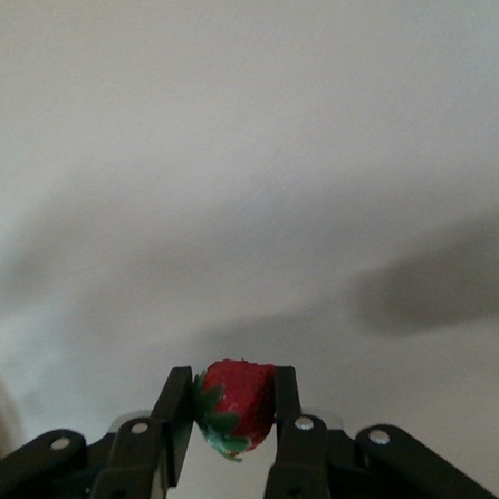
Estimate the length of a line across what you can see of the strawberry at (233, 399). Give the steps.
Physical span ≈ 3.2 cm
Opposite edges: (233, 361), (233, 459)
Span in pixels = 459 − 361 = 98 px
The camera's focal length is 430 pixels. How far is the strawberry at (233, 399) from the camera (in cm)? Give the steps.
Depth = focal length × physical span / span in pixels = 430 × 3.2 / 98 = 14.0 cm
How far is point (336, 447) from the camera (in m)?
0.11
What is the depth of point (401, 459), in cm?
10.0
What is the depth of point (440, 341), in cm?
19.2
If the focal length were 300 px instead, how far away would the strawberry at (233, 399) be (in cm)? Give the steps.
Depth = focal length × physical span / span in pixels = 300 × 3.2 / 98 = 9.8 cm
